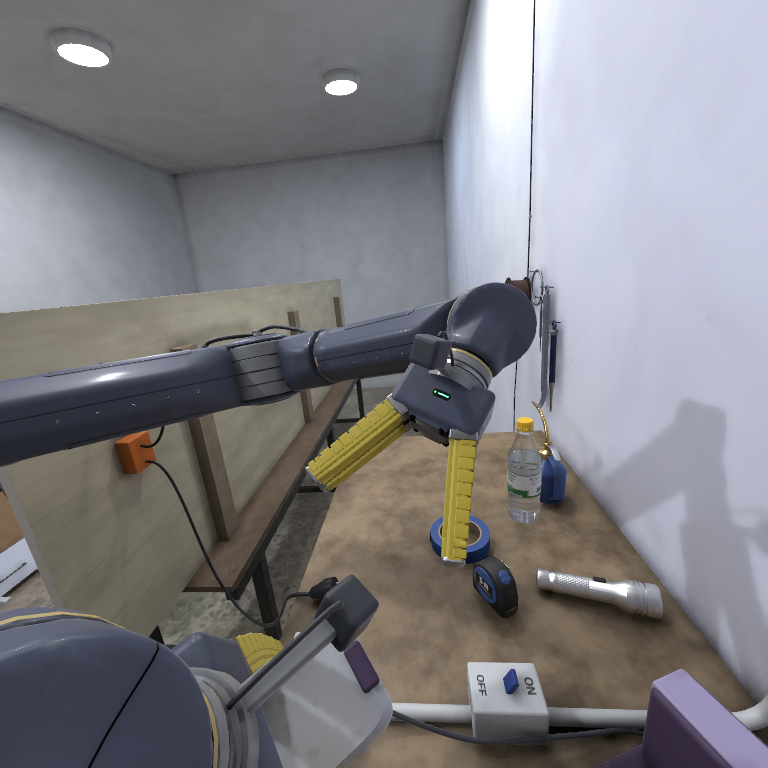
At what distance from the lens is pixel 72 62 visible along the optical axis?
2.029 m

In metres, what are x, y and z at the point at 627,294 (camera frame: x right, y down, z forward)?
(0.424, -0.156, 0.648)

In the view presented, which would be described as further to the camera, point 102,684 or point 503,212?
point 503,212

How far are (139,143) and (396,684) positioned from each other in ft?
14.440

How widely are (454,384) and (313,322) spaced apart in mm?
2110

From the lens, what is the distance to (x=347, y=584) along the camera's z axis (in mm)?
208

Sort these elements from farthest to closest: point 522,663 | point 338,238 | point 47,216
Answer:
1. point 338,238
2. point 47,216
3. point 522,663

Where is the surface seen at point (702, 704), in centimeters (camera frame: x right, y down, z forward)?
(27.9, 28.0, 32.6)

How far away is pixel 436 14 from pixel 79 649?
282.7 centimetres

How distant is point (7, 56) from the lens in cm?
202.0

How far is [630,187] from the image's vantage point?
0.620m

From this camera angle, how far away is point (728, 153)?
16.75 inches

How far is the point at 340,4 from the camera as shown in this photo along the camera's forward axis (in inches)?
73.40

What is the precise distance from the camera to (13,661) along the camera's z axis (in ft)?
0.275

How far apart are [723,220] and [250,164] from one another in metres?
4.760

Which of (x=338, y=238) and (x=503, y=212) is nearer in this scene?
(x=503, y=212)

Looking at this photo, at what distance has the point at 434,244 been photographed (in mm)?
4252

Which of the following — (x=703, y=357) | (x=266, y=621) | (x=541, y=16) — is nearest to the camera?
(x=703, y=357)

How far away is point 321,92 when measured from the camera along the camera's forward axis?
2.722 metres

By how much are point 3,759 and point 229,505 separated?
3.979ft

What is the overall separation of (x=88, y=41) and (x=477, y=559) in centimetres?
292.5

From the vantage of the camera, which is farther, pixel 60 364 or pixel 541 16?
pixel 541 16

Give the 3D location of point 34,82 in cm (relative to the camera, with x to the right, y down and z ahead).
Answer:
(-213.6, -184.3, 227.6)
